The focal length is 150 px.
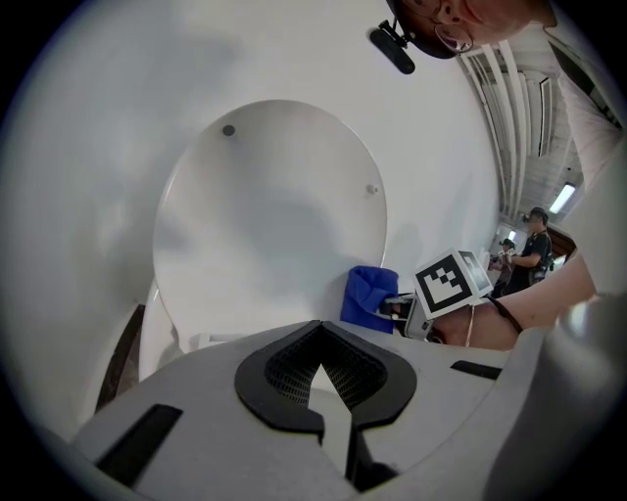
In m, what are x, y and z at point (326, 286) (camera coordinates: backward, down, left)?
(-0.312, 0.079, -0.022)

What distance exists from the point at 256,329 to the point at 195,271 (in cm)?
15.2

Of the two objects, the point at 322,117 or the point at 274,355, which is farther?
the point at 322,117

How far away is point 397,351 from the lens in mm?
64

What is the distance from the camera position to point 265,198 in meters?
0.207

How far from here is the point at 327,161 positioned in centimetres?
22.3

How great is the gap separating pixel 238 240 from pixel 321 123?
0.231 m

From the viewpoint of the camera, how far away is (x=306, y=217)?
0.246 metres

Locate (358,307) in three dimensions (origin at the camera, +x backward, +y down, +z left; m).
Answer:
(-0.251, 0.105, -0.074)

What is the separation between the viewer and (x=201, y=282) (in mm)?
188

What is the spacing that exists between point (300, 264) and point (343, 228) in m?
0.107

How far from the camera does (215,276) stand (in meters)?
0.202

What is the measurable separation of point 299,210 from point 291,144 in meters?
0.104

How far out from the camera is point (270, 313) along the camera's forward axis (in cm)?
26.7

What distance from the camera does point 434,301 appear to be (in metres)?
0.132

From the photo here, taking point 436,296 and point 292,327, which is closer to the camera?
point 292,327

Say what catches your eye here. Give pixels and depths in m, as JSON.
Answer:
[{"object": "cloth", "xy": [369, 296], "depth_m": 0.233}, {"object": "lid", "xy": [269, 216], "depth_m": 0.224}]

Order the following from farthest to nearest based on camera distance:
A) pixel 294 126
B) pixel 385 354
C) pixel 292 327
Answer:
pixel 294 126
pixel 292 327
pixel 385 354
